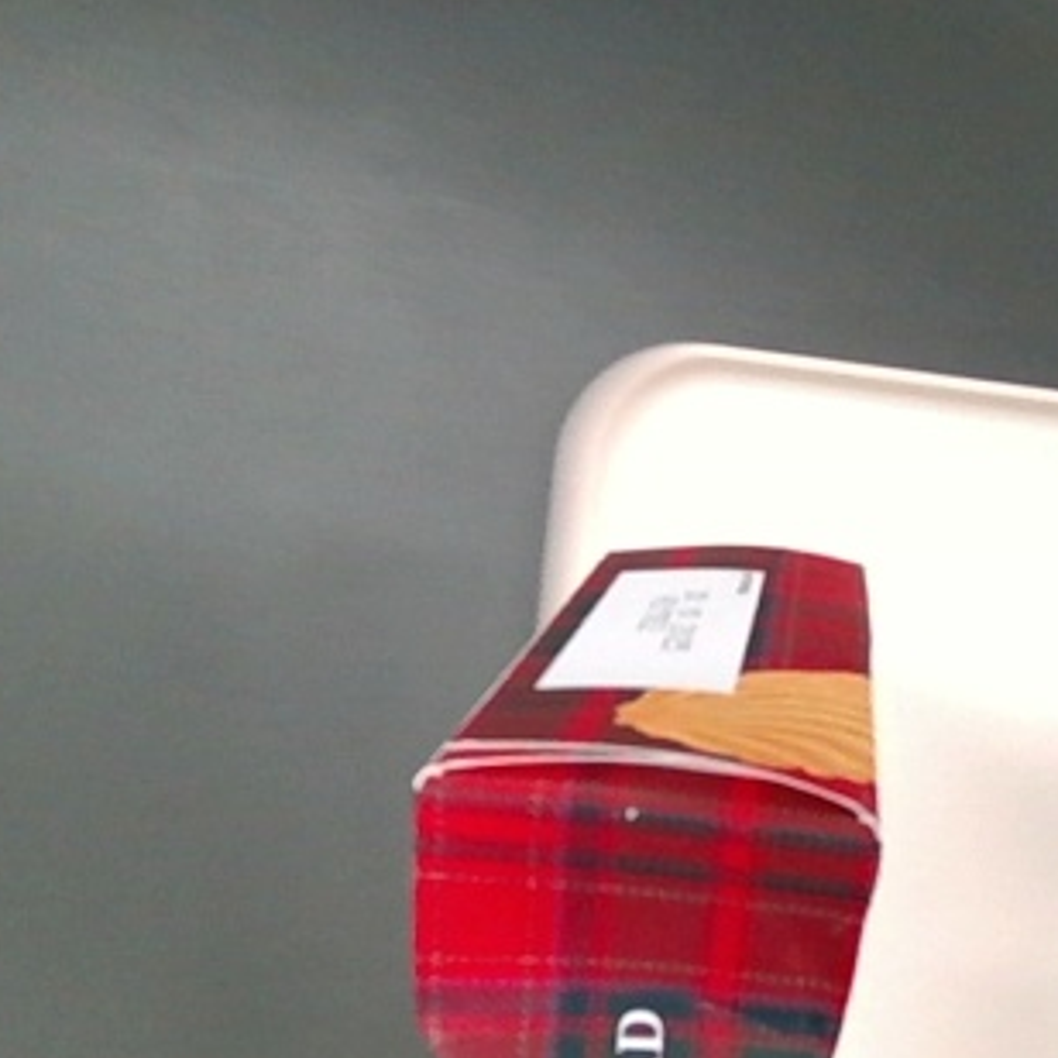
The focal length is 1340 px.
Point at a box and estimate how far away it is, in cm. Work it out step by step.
Location: (650, 891)
Opposite edges: (417, 1013), (839, 1013)
Size in pixels = 839 − 417 = 422 px
True size ≈ 3.8 cm
Distance from the camera = focal length × true size ÷ size in pixels = 1340 × 3.8 ÷ 422 = 12.1 cm
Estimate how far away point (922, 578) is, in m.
0.365
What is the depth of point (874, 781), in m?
0.121
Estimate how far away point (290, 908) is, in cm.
38.4
